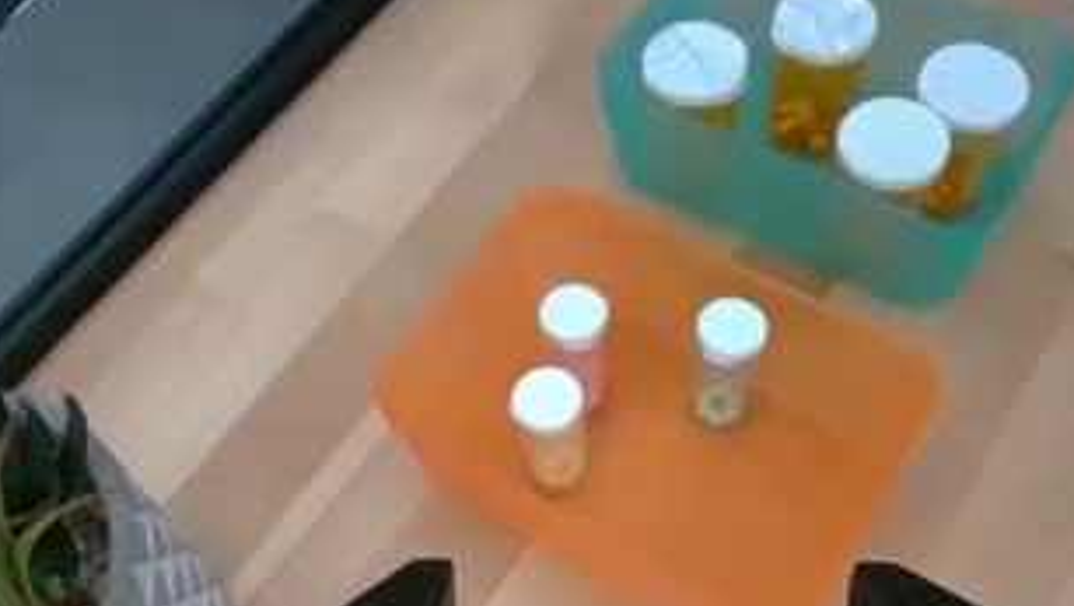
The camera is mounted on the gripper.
The length of the orange bin is what? I need it in inches. Just the number. 7.7
Ignore everything else; how wide is the orange bin? I need it in inches. Just the number. 5.3
Please report the distance between the lens and the round white cap at pixel 974,85. I need it in inches. Just the number. 18.9
